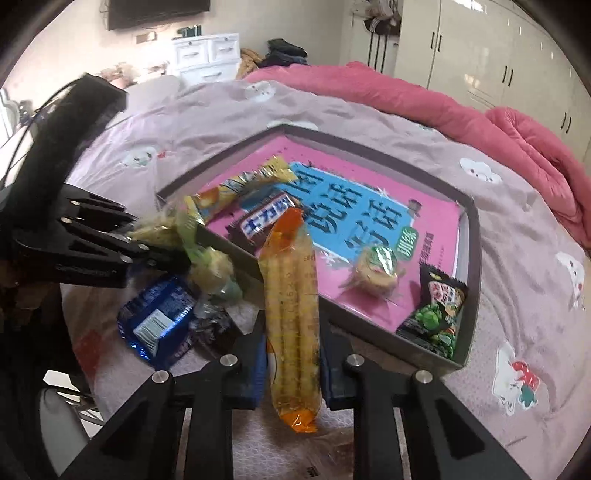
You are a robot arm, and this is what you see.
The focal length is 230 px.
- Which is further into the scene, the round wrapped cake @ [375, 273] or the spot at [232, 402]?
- The round wrapped cake @ [375, 273].
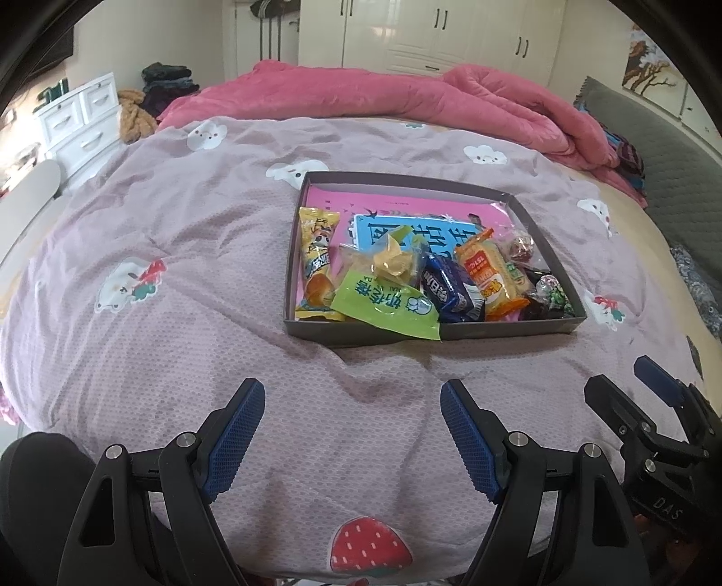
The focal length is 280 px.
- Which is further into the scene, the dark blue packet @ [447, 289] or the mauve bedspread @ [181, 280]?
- The mauve bedspread.
